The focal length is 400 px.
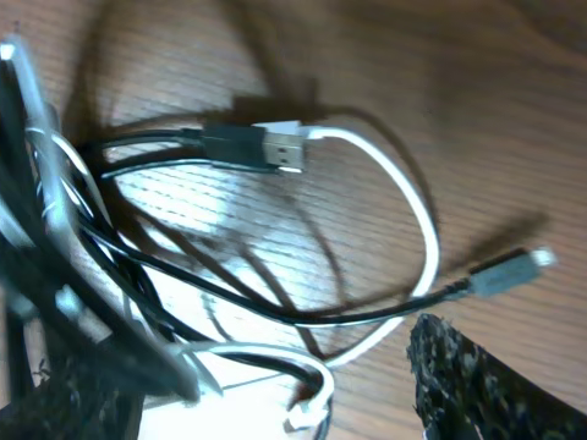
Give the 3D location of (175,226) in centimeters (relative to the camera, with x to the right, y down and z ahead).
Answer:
(-4.8, 0.3, 15.9)

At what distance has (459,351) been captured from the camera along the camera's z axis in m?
0.085

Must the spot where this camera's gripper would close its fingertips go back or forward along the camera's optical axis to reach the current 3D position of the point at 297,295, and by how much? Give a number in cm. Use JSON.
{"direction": "forward", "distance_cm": 7.3}

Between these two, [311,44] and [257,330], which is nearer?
[311,44]

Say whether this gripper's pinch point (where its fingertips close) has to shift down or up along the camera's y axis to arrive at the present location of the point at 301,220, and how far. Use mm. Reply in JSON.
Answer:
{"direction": "up", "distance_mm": 34}

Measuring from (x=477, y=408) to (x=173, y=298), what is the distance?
12.9 cm

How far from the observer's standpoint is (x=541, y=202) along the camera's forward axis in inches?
5.87

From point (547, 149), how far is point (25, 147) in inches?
6.97

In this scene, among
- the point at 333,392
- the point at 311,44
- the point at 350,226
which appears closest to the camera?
the point at 311,44

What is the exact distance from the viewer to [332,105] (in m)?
0.140

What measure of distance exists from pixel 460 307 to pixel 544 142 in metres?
0.070

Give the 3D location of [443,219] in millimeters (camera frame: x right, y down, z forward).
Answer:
(56, 0, 153)

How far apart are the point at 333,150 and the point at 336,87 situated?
2.2 centimetres

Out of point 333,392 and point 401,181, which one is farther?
point 333,392

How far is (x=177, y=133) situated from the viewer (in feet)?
0.474

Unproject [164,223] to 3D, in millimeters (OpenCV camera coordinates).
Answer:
(-53, 1, 159)

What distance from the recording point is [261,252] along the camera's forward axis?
162mm

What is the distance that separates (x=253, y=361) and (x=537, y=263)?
122mm

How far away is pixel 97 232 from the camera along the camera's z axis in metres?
0.152

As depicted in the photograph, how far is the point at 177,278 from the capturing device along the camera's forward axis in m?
0.163

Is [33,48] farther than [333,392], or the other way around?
[333,392]

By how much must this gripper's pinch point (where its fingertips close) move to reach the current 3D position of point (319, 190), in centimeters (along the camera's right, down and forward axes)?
(1.5, -4.6, 5.7)

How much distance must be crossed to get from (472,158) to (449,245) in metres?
0.034

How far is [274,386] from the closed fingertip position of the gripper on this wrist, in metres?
0.100

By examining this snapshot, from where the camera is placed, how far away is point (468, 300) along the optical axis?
0.165m

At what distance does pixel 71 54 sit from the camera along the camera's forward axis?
13.8 cm

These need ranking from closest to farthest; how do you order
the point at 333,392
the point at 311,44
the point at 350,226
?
the point at 311,44, the point at 350,226, the point at 333,392
